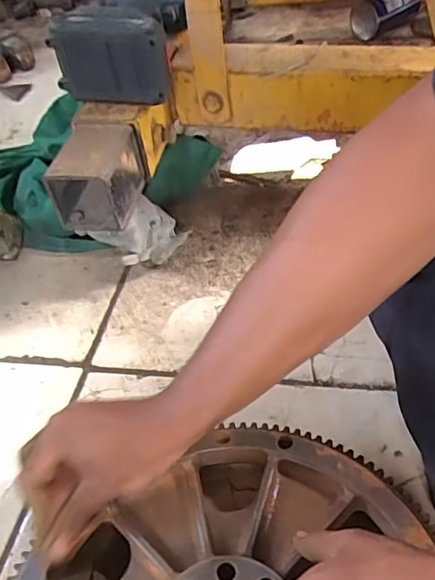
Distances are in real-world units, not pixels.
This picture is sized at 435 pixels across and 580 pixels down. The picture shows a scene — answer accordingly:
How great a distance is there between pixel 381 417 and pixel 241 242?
0.30 meters

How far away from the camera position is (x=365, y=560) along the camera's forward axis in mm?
260

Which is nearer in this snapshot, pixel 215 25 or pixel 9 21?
pixel 215 25

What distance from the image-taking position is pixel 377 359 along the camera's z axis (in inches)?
20.53

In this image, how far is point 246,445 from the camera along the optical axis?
0.41 m

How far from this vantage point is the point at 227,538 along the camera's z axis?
1.227ft

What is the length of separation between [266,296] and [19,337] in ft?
1.19

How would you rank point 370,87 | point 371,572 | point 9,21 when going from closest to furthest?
point 371,572 → point 370,87 → point 9,21

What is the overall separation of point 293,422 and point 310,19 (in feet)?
3.15

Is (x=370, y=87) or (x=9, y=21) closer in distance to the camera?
(x=370, y=87)

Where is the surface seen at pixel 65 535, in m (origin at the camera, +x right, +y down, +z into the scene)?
(-0.105, 0.173, 0.360)

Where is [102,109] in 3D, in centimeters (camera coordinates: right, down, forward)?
(-11.6, -18.2, 59.5)

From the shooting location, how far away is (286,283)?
0.34 metres

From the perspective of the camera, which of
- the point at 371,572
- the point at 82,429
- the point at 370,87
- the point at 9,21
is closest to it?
the point at 371,572

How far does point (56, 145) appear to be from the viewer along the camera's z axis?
67.0cm

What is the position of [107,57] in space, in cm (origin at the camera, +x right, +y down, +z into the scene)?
(-10.5, -22.2, 56.4)

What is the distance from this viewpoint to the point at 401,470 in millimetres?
428

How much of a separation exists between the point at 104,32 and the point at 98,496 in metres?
0.43

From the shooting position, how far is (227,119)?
67.9 cm

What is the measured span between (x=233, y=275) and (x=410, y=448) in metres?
0.29

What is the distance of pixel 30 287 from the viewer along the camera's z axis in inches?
26.22
